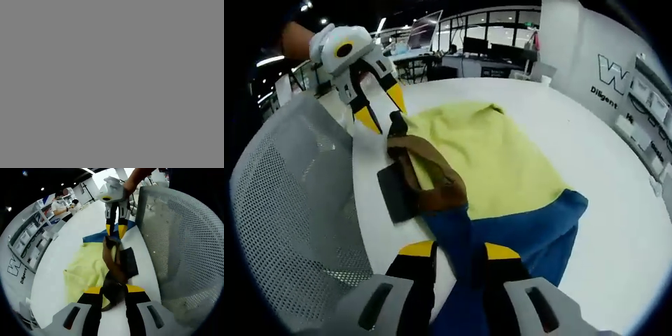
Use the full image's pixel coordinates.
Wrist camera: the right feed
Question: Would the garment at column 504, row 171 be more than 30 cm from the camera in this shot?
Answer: Nope

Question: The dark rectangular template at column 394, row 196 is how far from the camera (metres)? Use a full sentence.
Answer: The distance from the camera to the dark rectangular template at column 394, row 196 is 0.167 m.

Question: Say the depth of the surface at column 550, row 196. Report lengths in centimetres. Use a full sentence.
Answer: From the lens, the surface at column 550, row 196 is about 16.8 cm away.

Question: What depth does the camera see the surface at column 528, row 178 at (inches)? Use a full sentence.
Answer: The z-distance from the camera to the surface at column 528, row 178 is 7.4 in.

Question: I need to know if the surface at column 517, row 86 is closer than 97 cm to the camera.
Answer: Yep

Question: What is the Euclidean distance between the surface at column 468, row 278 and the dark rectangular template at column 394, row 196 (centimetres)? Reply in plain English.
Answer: Straight-line distance, the surface at column 468, row 278 to the dark rectangular template at column 394, row 196: 12.3 cm.

